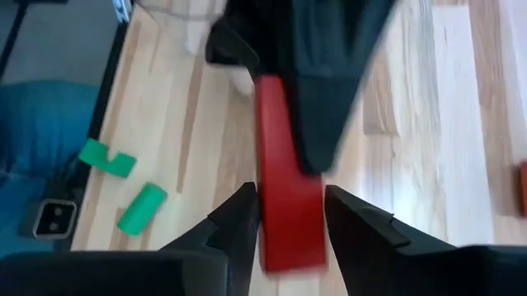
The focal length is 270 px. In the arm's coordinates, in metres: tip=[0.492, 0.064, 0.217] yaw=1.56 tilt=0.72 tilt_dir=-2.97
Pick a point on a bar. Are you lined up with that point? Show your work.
Bar: at (287, 197)
Going straight down, the gripper lands at: (292, 195)
Offset right in the picture ~ -0.002 m
Offset up in the picture ~ -0.002 m
Picture right, in the arm's axes = (cos(yaw), sin(yaw)) = (cos(1.56), sin(1.56)) = (0.011, 1.000)
Picture up, in the arm's axes = (-sin(yaw), cos(yaw)) = (-1.000, 0.011)
Move = offset right * picture right + offset up * picture up = -0.002 * (0.011, 1.000) + (-0.002) * (-1.000, 0.011) = (0.002, -0.002) m
Goal = tip + move = (0.492, 0.064) + (0.002, -0.002) = (0.494, 0.062) m
Distance to move = sqrt(0.002**2 + (-0.002)**2) = 0.003 m
Lined up (within 0.02 m)? 0.003 < 0.02, so yes
